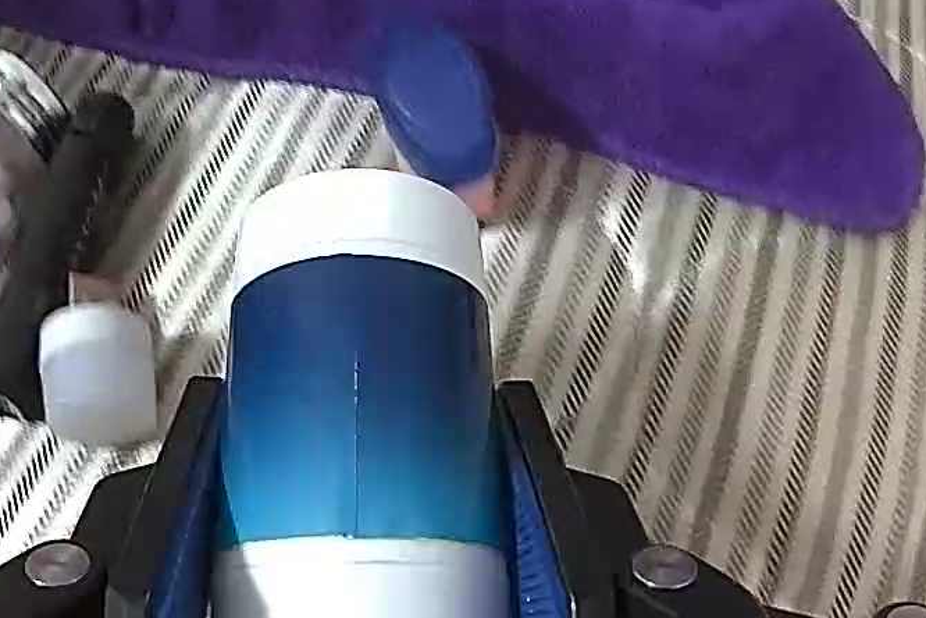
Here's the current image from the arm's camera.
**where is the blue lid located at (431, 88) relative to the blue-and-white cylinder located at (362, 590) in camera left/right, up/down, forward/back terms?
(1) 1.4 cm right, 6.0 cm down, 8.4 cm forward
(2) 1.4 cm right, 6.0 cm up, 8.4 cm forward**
(2) 1.4 cm right, 6.0 cm up, 8.4 cm forward

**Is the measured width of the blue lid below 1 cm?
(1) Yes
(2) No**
(2) No

